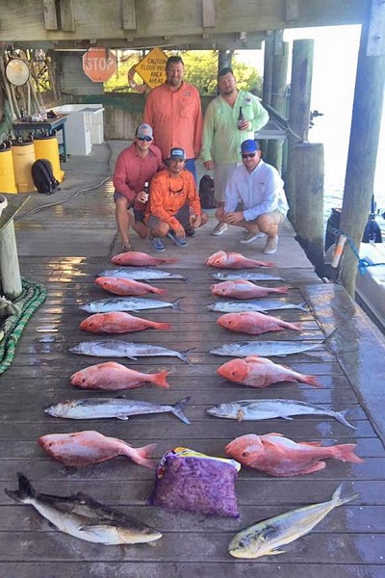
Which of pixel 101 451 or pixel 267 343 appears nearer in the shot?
pixel 101 451

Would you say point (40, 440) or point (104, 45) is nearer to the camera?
point (40, 440)

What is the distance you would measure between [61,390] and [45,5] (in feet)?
11.1

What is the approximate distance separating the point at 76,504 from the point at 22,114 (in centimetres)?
966

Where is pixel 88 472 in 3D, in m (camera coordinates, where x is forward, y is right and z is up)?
(2.80, -0.51, -0.89)

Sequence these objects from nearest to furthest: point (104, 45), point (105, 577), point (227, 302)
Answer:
point (105, 577)
point (227, 302)
point (104, 45)

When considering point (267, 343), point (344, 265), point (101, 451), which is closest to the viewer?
point (101, 451)

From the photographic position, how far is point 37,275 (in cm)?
540

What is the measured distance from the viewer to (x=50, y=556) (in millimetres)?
2330

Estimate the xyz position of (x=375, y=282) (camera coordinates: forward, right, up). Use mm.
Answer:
(6754, 2152, 73)

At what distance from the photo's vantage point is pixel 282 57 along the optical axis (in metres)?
9.96

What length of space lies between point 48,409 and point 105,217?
15.2 feet

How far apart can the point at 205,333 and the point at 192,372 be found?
58 centimetres

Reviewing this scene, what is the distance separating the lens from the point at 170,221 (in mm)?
5949

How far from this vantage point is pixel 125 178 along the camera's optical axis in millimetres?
5863

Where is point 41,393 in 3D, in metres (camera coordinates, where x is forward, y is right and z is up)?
(3.49, -0.91, -0.63)

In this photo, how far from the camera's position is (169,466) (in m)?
2.62

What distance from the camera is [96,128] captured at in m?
13.8

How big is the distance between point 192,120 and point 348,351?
3294 mm

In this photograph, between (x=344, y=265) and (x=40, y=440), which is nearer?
(x=40, y=440)

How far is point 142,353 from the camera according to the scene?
389 cm

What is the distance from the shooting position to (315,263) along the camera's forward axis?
660 centimetres

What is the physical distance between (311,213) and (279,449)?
4.20 metres
